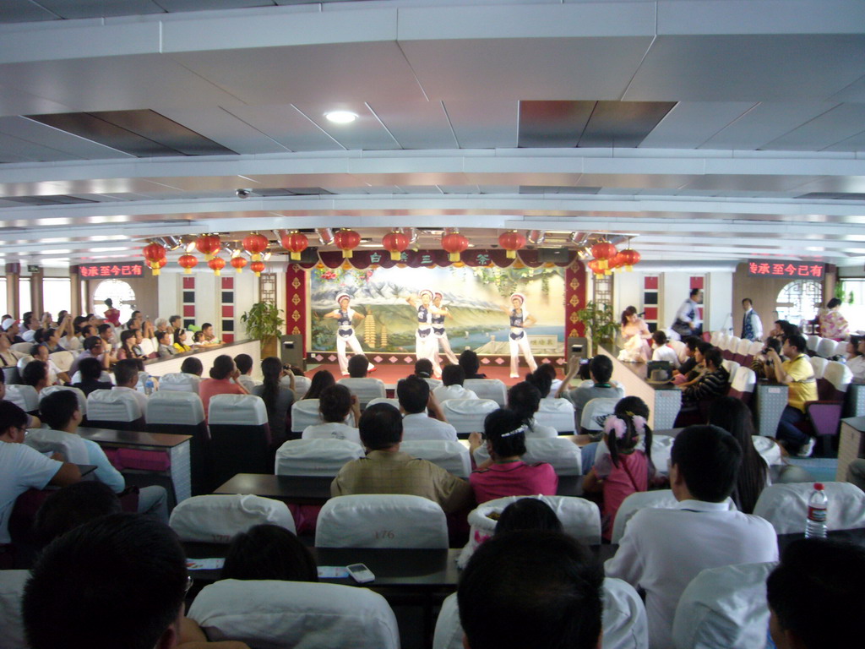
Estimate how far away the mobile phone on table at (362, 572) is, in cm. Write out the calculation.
Opposite edges: (351, 564), (369, 583)
Actual size ≈ 10.0 cm
Apparent size = √((369 - 351)² + (583 - 564)²) = 26 px
Focal length ≈ 590 px
Depth = focal length · actual size / apparent size = 590 · 10.0 / 26 = 226.9 cm
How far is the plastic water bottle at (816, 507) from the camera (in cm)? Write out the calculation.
Opposite edges: (818, 482), (815, 538)
Actual size ≈ 23.3 cm
Apparent size = √((818 - 815)² + (538 - 482)²) = 56 px
Depth = focal length · actual size / apparent size = 590 · 23.3 / 56 = 245.5 cm
